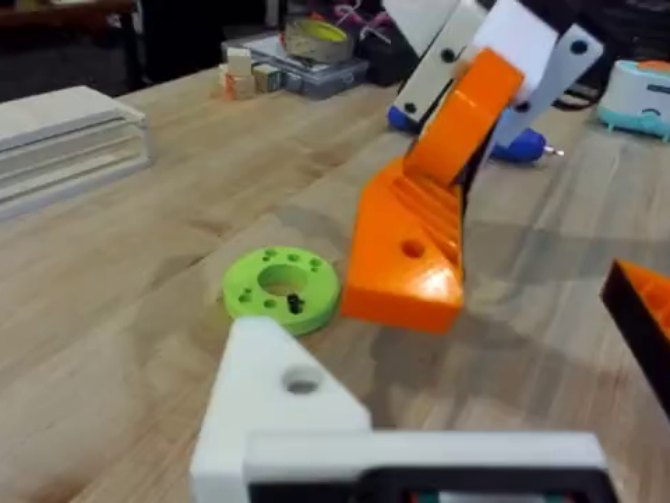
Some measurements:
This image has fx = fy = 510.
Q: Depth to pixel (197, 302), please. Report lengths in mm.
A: The camera is 395 mm from pixel (197, 302).
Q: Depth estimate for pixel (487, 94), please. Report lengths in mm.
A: Its depth is about 187 mm.
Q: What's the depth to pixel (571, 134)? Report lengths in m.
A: Estimated at 0.737 m.
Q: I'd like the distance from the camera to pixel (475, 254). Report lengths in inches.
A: Close to 18.7 in.
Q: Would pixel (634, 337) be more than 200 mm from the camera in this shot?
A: no
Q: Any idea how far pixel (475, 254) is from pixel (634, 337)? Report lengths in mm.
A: Roughly 331 mm.
